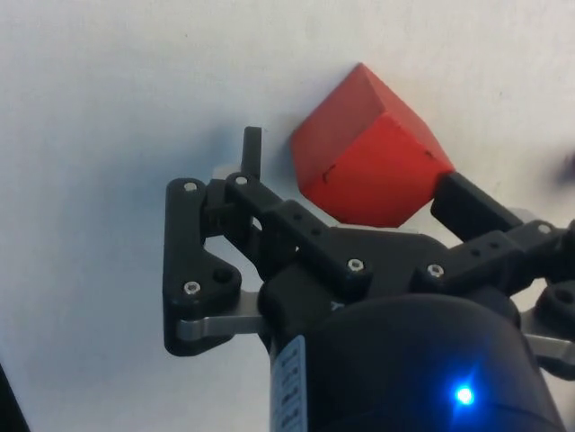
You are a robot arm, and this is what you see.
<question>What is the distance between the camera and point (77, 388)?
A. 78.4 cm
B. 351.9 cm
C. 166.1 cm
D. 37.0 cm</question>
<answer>D</answer>
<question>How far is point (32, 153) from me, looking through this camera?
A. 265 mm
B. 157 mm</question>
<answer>A</answer>
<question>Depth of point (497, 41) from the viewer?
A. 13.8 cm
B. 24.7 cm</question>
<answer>B</answer>
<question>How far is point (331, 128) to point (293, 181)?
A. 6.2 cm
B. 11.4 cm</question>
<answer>A</answer>
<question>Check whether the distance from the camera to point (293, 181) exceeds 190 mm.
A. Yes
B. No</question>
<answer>A</answer>
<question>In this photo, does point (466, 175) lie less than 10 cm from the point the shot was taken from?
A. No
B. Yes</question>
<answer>A</answer>
